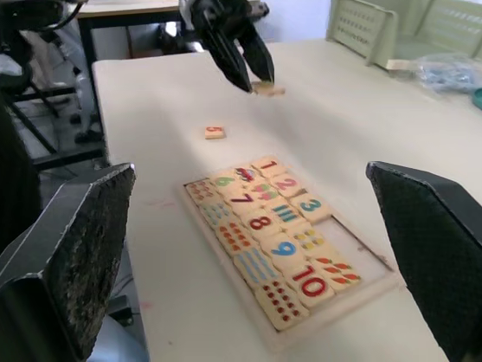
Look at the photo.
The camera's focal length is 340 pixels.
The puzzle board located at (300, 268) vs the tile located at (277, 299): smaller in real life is the tile.
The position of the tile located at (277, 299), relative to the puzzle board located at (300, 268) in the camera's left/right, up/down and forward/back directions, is 2 cm to the left, 2 cm down and 2 cm back.
